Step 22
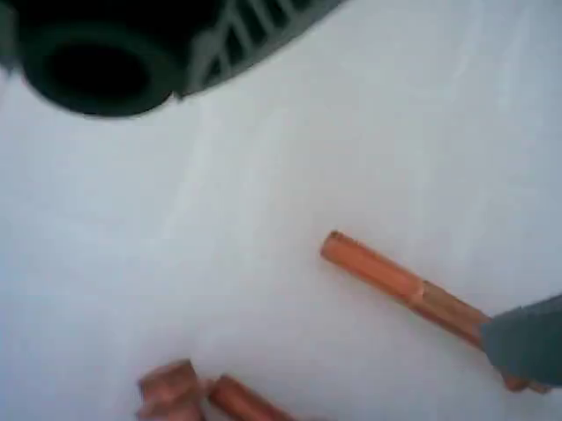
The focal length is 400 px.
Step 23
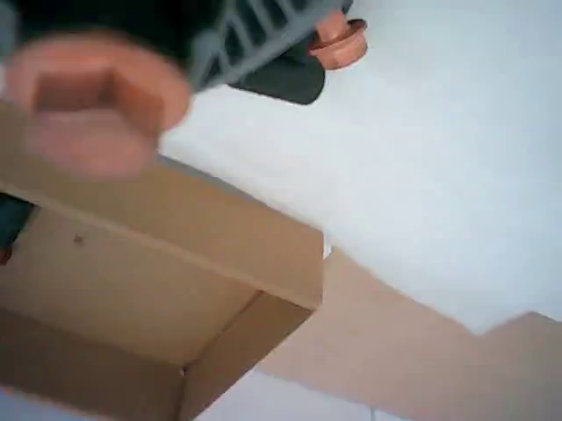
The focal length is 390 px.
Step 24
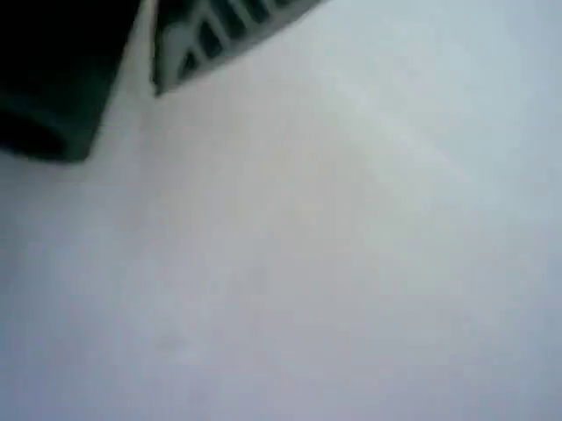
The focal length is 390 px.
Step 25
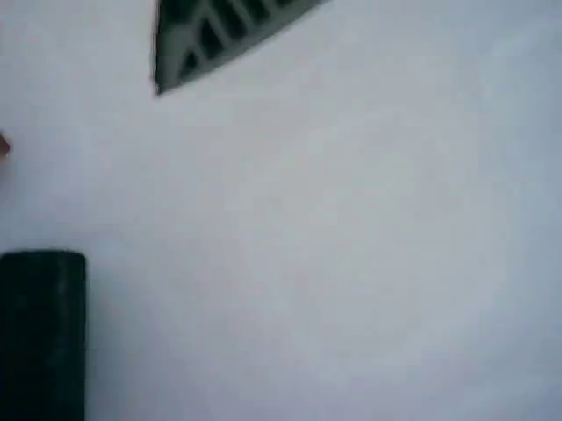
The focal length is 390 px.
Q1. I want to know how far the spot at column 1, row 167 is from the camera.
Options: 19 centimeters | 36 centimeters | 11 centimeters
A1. 19 centimeters

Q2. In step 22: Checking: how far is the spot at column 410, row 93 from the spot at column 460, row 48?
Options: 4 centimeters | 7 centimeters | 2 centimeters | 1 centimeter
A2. 4 centimeters

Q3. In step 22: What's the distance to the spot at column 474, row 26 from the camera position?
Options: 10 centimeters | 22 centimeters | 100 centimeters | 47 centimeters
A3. 22 centimeters

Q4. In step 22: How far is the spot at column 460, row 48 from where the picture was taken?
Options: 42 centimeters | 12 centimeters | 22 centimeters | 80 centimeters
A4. 22 centimeters

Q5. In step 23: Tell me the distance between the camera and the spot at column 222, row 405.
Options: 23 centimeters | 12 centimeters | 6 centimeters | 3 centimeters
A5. 23 centimeters

